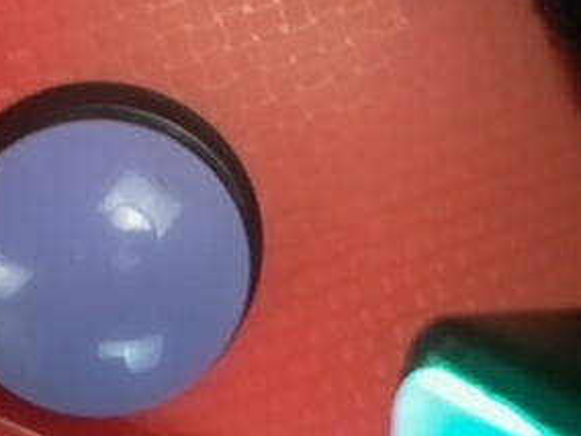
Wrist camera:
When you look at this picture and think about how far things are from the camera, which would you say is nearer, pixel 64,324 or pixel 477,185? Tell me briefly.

Pixel 64,324 is closer to the camera.

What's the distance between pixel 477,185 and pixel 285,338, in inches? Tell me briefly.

Somewhere around 2.8 inches.

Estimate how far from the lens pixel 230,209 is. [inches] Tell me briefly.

I'd say 6.1 inches.

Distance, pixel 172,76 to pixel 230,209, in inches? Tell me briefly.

I get 1.8 inches.

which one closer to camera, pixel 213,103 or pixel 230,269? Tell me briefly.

Pretty sure it's pixel 230,269.

